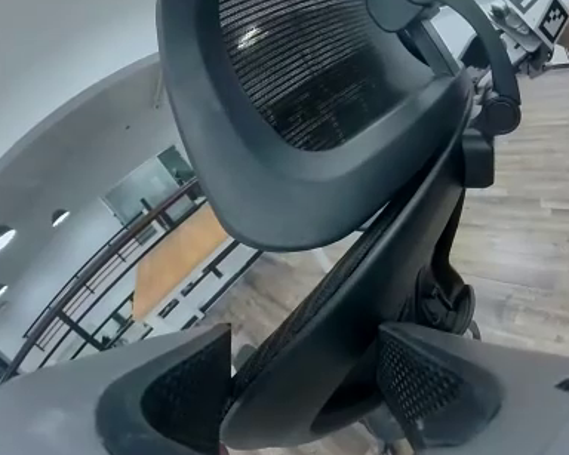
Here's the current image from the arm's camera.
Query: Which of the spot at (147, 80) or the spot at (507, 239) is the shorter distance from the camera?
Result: spot at (507, 239)
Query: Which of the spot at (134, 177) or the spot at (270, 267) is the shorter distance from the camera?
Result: spot at (270, 267)
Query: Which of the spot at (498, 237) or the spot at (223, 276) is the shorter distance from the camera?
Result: spot at (498, 237)
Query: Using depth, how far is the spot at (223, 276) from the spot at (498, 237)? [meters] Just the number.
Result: 2.30
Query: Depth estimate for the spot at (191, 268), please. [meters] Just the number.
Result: 1.03
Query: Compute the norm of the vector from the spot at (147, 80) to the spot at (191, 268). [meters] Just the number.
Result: 5.31
